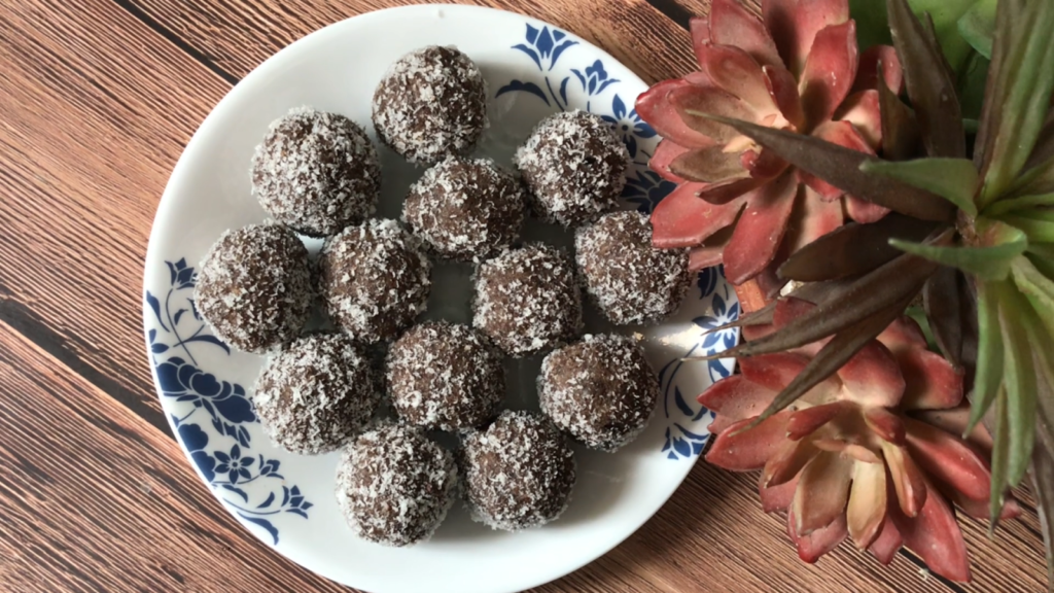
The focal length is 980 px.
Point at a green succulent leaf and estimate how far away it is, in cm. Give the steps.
Position in the image: (842, 170)
Edges: (691, 111), (952, 216)
Apparent span = √((952 - 691)² + (216 - 111)²) = 281 px
Physical span ≈ 5.9 cm
Distance from the camera = focal length × physical span / apparent span = 980 × 5.9 / 281 = 20.6 cm
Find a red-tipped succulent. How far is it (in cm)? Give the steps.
Position in the image: (861, 447)
Edges: (714, 383), (1015, 513)
Apparent span = √((1015 - 714)² + (513 - 383)²) = 328 px
Physical span ≈ 7.8 cm
Distance from the camera = focal length × physical span / apparent span = 980 × 7.8 / 328 = 23.3 cm
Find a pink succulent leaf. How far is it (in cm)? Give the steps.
Position in the image: (760, 229)
Edges: (733, 283), (788, 175)
Apparent span = √((788 - 733)² + (283 - 175)²) = 121 px
Physical span ≈ 3.0 cm
Distance from the camera = focal length × physical span / apparent span = 980 × 3.0 / 121 = 24.3 cm
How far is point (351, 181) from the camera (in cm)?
32.1
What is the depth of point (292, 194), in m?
0.316
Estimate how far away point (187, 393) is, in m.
0.336
